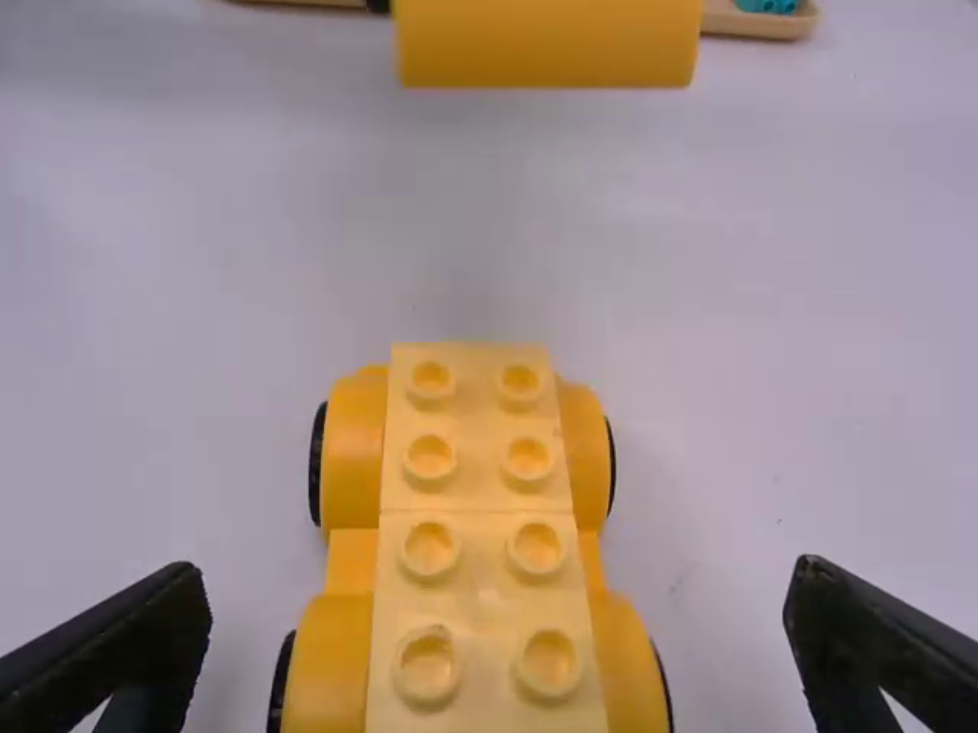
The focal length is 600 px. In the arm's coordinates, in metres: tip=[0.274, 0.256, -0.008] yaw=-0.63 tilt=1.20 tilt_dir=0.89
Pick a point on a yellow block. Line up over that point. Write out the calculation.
Yellow block: pixel (439, 60)
Where the gripper would land: (495, 593)
Gap right in the image ≈ -0.016 m
Gap up in the image ≈ 0.049 m
Image right, in the arm's axes = (cos(yaw), sin(yaw)) = (cos(-0.63), sin(-0.63)) = (0.808, -0.589)
Image up, in the arm's axes = (-sin(yaw), cos(yaw)) = (0.589, 0.808)
Move = gap right * image right + gap up * image up = -0.016 * (0.808, -0.589) + 0.049 * (0.589, 0.808) = (0.016, 0.049) m
Goal = tip + move = (0.274, 0.256) + (0.016, 0.049) = (0.290, 0.305) m
Distance to move = sqrt(0.016^2 + 0.049^2) = 0.052 m
Already lined up (within 0.02 m)? 0.052 >= 0.02, so no
